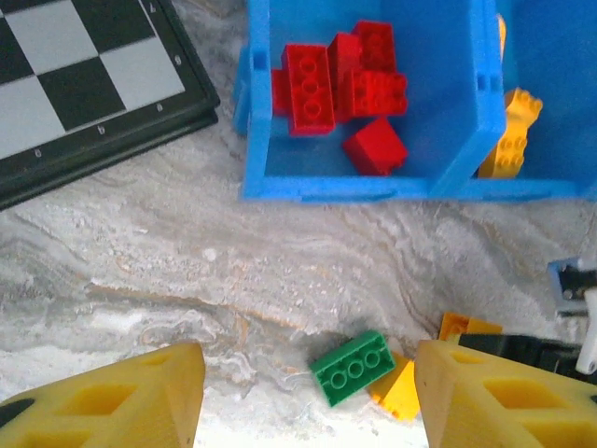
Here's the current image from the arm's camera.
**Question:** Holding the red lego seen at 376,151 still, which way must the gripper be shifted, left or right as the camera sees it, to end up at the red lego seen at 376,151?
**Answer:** Right.

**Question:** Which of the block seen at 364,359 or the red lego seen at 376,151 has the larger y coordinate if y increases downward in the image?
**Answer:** The block.

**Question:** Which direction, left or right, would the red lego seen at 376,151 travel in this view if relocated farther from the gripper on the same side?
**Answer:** Right.

